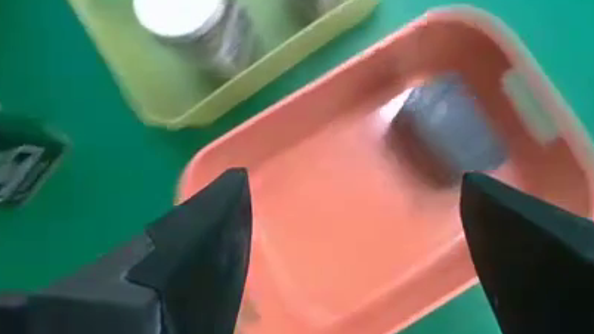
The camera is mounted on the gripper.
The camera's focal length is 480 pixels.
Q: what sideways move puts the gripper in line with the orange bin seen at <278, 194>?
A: 35 mm left
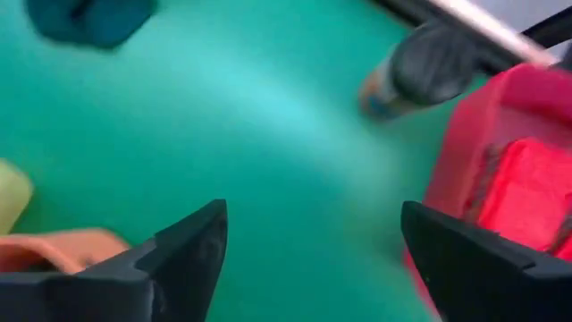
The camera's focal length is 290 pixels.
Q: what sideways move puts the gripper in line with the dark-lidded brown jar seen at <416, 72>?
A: 63 mm right
